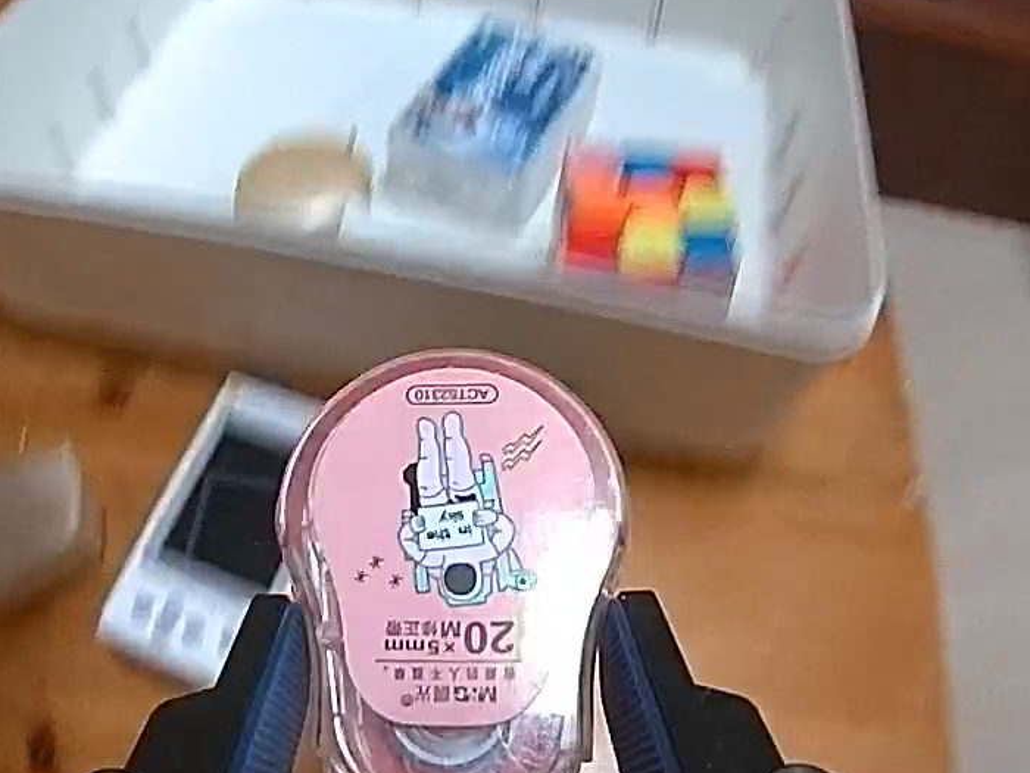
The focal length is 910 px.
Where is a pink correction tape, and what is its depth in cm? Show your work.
Location: (458, 521)
Edges: (305, 618), (592, 666)
Size in the image = √((592 - 305)² + (666 - 618)²) = 291 px
Real size ≈ 3.5 cm
Depth = focal length · real size / size in the image = 910 · 3.5 / 291 = 10.9 cm
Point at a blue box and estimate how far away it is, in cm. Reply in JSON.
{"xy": [495, 117], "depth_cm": 32.7}
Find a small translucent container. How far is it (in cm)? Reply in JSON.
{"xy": [3, 521], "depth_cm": 24.8}
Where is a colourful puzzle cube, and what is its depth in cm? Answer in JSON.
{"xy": [649, 214], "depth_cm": 27.0}
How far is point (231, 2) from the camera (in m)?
0.42
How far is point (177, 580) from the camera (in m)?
0.24
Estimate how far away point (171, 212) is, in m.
0.23
